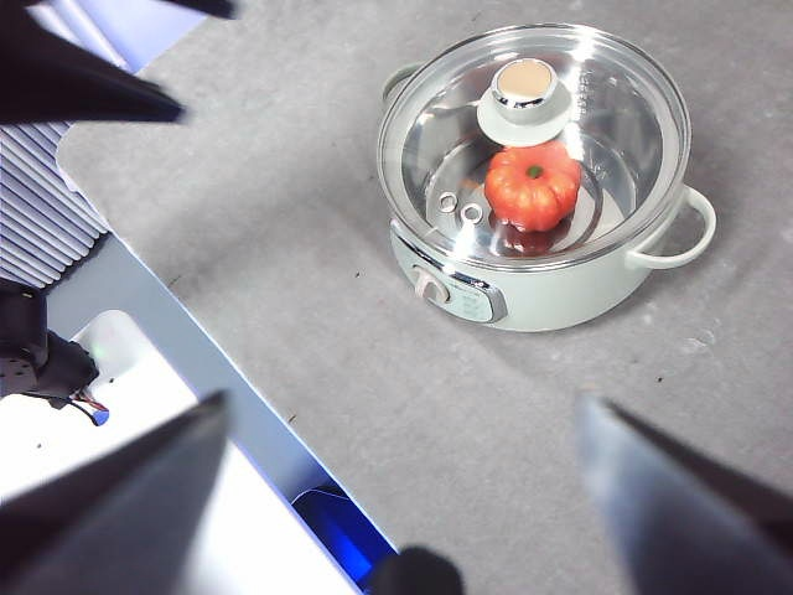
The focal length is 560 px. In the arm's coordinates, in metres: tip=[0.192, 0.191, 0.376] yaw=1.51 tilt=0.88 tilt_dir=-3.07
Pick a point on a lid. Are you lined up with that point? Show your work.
Lid: at (535, 141)
Going straight down, the gripper lands at: (471, 545)
Gap right in the image ≈ 0.068 m
Gap up in the image ≈ 0.257 m
Image right, in the arm's axes = (cos(yaw), sin(yaw)) = (cos(1.51), sin(1.51)) = (0.061, 0.998)
Image up, in the arm's axes = (-sin(yaw), cos(yaw)) = (-0.998, 0.061)
Move = gap right * image right + gap up * image up = 0.068 * (0.061, 0.998) + 0.257 * (-0.998, 0.061) = (-0.252, 0.084) m
Target = tip + move = (0.192, 0.191) + (-0.252, 0.084) = (-0.060, 0.275) m
Distance to move = sqrt((-0.252)^2 + 0.084^2) = 0.266 m
Lined up (within 0.02 m)? 0.266 >= 0.02, so no
